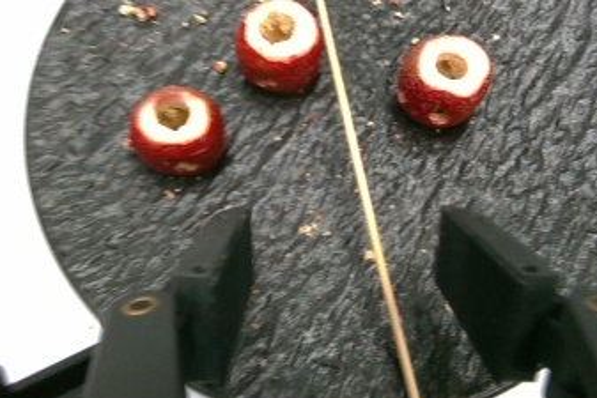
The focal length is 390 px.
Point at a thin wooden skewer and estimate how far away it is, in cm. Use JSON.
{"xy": [404, 359], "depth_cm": 10.6}
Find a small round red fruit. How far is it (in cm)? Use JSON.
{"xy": [178, 135], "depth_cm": 11.6}
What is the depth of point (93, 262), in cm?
11.2
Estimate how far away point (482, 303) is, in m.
0.078
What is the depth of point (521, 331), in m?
0.070
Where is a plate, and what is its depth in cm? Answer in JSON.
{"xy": [546, 165], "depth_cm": 13.2}
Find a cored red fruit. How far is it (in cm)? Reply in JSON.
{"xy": [280, 38], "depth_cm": 13.0}
